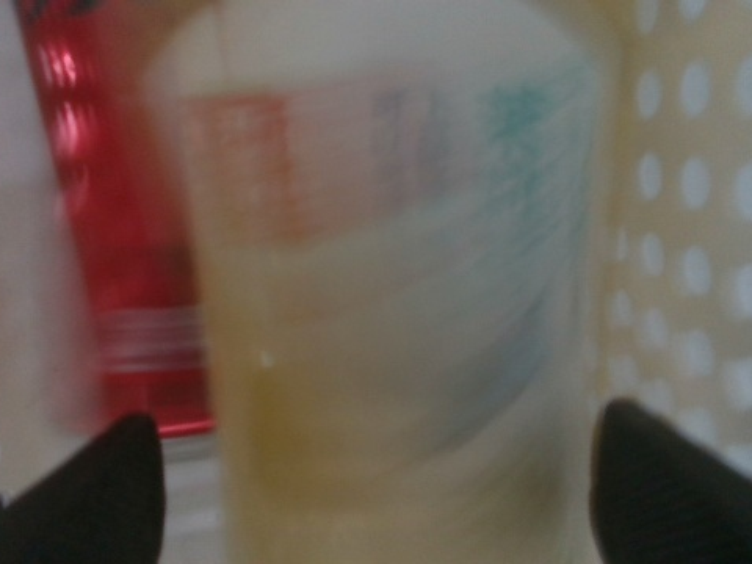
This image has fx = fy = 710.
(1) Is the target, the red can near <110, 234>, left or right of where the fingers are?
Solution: left
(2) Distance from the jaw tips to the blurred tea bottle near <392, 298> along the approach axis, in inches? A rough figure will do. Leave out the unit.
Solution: 3
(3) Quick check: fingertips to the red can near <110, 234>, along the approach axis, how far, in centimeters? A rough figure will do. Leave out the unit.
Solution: 9
